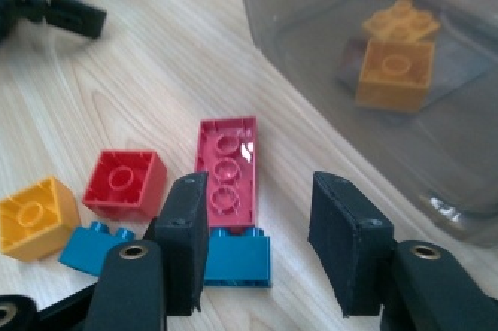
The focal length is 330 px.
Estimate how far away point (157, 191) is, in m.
0.169
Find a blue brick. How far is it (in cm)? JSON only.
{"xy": [239, 258], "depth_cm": 13.9}
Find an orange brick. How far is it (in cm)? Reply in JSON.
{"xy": [395, 70], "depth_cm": 16.3}
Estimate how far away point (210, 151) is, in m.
0.176
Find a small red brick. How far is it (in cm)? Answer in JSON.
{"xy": [125, 182], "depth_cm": 16.9}
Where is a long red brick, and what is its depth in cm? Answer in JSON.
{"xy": [228, 169], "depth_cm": 16.8}
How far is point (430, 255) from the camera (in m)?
0.066
